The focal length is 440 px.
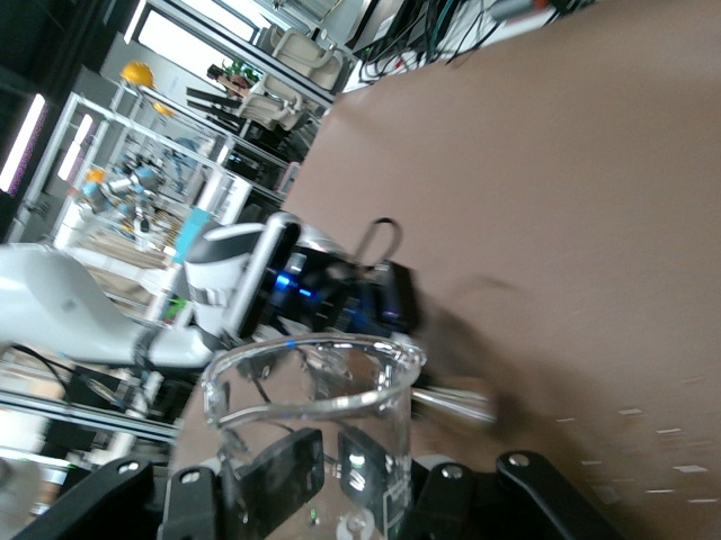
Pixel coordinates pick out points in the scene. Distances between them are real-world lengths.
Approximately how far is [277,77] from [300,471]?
1302mm

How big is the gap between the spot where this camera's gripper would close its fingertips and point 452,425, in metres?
0.286

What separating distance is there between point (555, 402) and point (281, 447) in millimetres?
301

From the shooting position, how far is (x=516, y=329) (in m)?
0.399

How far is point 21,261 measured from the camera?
0.432 metres

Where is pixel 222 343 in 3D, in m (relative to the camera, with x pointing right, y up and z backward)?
(-0.128, -0.066, -0.396)

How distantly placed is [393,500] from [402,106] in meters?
0.833

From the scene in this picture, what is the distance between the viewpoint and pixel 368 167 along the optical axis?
0.864 m

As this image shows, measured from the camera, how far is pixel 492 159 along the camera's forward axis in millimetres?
528

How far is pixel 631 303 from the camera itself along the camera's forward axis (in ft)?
1.042

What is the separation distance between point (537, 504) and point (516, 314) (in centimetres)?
33.0

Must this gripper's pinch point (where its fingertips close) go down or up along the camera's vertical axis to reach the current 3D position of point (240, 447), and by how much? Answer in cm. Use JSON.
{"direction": "up", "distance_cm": 2.0}

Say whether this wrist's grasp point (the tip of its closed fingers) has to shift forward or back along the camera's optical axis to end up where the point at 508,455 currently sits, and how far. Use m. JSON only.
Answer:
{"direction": "back", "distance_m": 0.053}

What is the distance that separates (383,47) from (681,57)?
78.0cm

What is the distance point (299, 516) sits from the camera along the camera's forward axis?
93mm

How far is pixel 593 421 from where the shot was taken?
308mm

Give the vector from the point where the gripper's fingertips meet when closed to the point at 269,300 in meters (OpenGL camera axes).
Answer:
(-0.056, 0.039, -0.150)

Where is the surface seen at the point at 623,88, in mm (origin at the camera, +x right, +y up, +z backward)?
(241, 170, -399)

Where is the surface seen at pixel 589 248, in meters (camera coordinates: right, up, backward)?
(0.191, 0.020, -0.365)

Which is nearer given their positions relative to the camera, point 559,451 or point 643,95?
point 559,451

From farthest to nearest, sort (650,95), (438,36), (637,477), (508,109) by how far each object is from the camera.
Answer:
(438,36)
(508,109)
(650,95)
(637,477)

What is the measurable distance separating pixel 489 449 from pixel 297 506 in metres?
0.320

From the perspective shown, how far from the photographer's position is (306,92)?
4.139ft

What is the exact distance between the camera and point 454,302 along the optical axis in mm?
488

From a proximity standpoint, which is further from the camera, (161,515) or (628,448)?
(628,448)

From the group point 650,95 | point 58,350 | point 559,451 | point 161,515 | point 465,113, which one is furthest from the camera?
point 465,113

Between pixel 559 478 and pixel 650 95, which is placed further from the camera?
pixel 650 95
